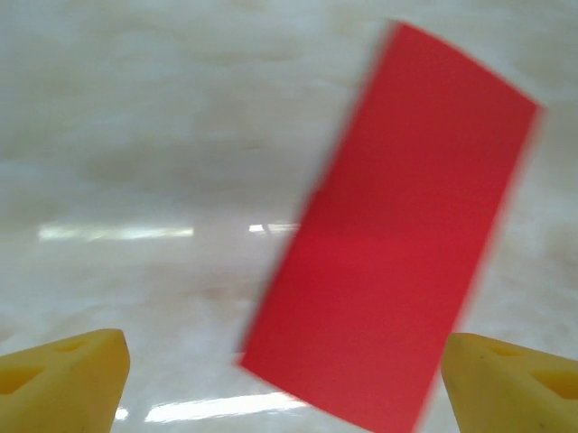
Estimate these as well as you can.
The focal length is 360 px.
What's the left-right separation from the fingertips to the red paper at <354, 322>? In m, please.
Right 0.036 metres.
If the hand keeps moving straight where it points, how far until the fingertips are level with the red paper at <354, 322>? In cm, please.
7.6 centimetres.
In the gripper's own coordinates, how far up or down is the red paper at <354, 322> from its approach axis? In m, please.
Down 0.060 metres.
